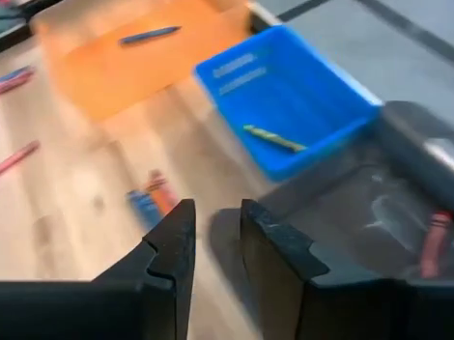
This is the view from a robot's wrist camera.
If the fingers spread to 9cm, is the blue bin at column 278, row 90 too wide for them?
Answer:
yep
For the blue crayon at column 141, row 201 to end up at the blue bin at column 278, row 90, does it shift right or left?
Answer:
right
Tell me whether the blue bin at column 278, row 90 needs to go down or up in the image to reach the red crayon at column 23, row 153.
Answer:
down
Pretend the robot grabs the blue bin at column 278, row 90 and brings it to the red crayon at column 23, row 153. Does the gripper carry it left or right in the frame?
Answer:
left
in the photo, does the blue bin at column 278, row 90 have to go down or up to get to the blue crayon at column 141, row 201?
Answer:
down
